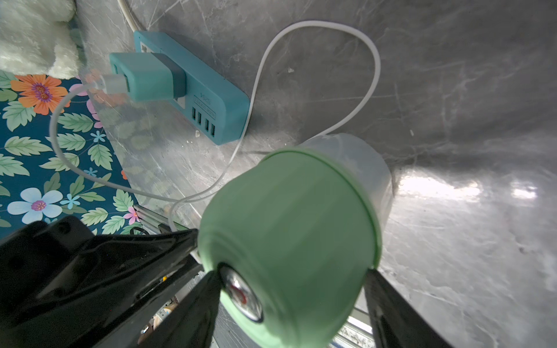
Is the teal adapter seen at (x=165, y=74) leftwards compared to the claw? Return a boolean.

true

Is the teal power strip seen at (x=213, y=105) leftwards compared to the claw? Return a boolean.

true

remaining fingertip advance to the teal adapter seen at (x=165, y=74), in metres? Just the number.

0.128

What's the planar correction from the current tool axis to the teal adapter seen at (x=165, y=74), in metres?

left by 0.111, then up by 0.081

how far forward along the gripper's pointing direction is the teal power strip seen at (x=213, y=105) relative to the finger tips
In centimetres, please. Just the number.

11.8

